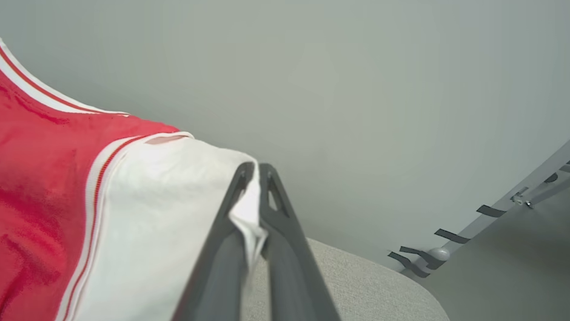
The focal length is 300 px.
Seen from the camera, point (302,198) lies at a depth of 65.5 centimeters.
Straight-line distance, point (452,23) to point (533,219): 126.3 centimeters.
Straight-line distance, point (451,202) to point (218,32): 50.7 centimeters.
